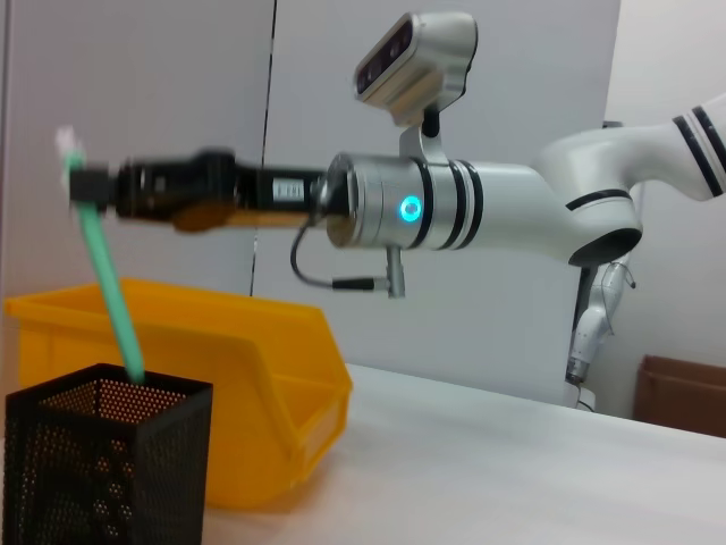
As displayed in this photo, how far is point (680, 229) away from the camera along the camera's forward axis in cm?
263.1

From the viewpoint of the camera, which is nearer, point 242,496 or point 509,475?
point 242,496

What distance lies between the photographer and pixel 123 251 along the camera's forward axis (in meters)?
0.643

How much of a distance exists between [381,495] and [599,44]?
532 mm

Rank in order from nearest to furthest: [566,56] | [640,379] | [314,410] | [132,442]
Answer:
[132,442] < [314,410] < [566,56] < [640,379]

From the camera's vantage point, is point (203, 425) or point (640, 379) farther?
point (640, 379)

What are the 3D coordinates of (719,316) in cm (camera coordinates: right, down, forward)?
(137.1, 15.2, 262.9)

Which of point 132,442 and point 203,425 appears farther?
point 203,425

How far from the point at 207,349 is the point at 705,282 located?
2.611 metres

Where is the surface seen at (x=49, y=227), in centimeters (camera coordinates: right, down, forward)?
(-24.2, -3.8, 55.2)

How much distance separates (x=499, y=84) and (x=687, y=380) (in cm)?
196.0

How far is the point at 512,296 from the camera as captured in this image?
2.637ft

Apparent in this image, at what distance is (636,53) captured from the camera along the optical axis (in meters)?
2.570

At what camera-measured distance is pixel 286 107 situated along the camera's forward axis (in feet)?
2.814

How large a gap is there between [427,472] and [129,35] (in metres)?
0.449

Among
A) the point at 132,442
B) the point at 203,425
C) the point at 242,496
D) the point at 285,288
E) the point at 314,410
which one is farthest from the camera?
the point at 285,288

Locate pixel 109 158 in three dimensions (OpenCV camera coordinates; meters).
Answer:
(-0.214, -0.102, 0.606)

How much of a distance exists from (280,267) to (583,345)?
1.557 metres

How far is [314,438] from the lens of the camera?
46.7 centimetres

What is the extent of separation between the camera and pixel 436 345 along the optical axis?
2.743 ft

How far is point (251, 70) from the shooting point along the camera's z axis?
81.7cm

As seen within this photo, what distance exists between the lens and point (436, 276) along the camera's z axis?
0.827 metres

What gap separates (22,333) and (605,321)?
1.958 meters
